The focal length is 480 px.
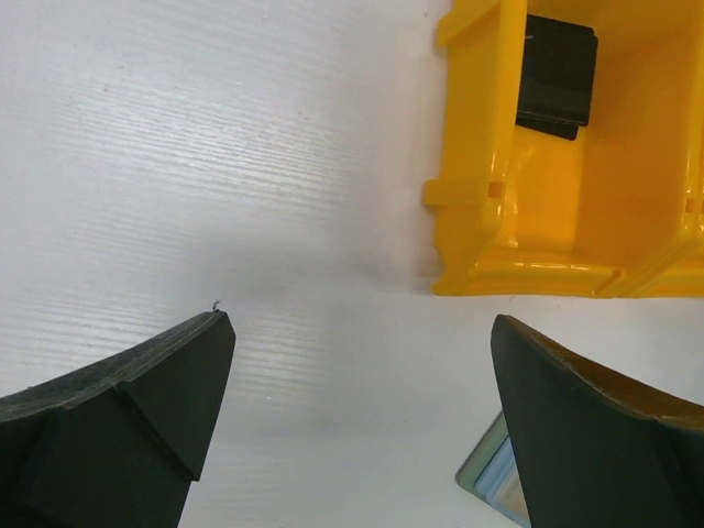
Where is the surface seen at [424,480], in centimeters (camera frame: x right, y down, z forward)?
(4.6, 13.8, 29.9)

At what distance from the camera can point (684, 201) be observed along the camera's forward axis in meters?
0.24

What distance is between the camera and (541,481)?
0.330ft

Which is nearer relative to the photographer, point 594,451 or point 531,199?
point 594,451

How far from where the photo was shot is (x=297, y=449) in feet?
0.91

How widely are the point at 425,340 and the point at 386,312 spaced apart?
3.1 centimetres

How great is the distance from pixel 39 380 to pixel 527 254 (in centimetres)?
26.4

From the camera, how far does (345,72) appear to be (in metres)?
0.26

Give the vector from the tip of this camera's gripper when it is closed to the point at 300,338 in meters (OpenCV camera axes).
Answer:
(-0.031, 0.024, 0.121)

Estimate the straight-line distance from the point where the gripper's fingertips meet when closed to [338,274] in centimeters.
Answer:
12.4

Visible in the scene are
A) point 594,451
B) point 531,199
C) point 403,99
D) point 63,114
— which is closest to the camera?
point 594,451

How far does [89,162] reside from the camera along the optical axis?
0.24 m

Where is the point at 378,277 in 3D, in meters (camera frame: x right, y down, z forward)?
(0.016, 0.008, 0.278)

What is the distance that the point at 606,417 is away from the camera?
7.2cm

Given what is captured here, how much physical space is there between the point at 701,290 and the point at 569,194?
0.358 ft

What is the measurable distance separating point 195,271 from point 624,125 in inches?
10.25

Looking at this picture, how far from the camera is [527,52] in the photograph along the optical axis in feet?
0.91

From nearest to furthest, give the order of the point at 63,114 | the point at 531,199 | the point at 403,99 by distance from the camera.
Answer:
1. the point at 63,114
2. the point at 403,99
3. the point at 531,199

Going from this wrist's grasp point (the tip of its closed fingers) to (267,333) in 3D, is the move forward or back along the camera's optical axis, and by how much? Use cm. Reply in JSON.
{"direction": "forward", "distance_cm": 11.7}

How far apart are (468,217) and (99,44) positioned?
19.5cm

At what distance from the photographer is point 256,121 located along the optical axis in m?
0.25

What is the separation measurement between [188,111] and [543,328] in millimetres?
250

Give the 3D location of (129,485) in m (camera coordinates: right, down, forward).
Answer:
(-0.042, 0.042, 0.091)

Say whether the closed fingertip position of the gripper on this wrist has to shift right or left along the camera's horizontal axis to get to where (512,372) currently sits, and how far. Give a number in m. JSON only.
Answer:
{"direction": "right", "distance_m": 0.040}

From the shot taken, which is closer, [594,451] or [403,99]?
[594,451]

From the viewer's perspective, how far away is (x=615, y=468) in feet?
0.23
